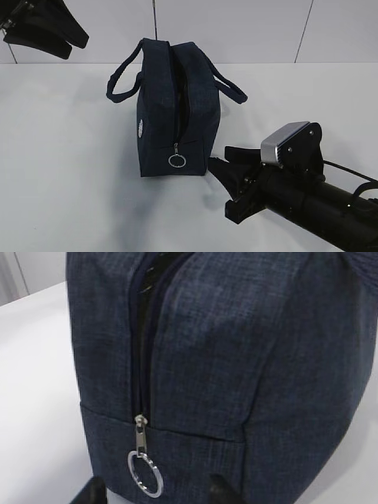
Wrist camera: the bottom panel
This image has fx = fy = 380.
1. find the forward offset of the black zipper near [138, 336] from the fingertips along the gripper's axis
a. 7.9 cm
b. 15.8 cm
a
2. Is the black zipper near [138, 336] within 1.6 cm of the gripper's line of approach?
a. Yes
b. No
b
